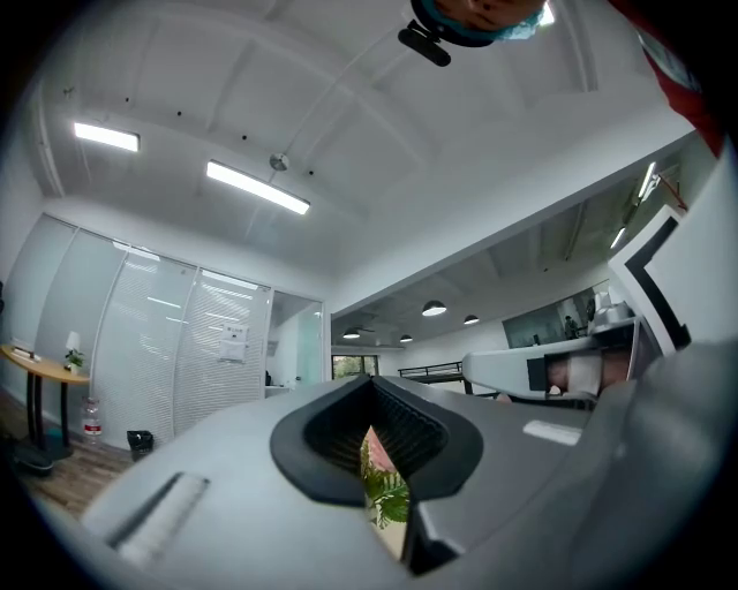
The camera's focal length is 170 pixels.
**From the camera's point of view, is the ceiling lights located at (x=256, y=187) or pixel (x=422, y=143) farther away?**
pixel (x=422, y=143)

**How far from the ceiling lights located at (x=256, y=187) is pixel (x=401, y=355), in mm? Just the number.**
8265

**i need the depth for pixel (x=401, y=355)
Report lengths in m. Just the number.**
8.060

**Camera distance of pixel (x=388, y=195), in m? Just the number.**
2.725

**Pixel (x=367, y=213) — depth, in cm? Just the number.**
306.4

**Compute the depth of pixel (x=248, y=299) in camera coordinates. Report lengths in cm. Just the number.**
221.6

